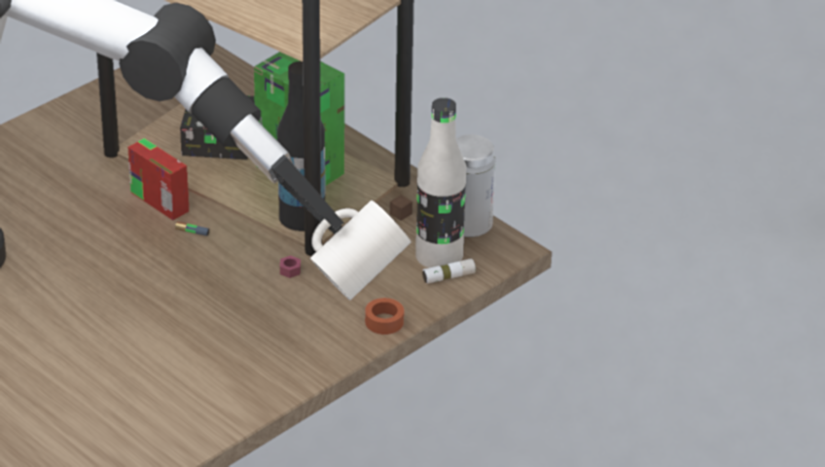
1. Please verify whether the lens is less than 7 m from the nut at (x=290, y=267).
Yes
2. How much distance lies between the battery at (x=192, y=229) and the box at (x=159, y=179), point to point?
0.08 m
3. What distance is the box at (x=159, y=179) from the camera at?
3.05 m
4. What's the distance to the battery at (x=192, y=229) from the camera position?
3.04 m
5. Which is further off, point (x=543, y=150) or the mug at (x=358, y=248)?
Point (x=543, y=150)
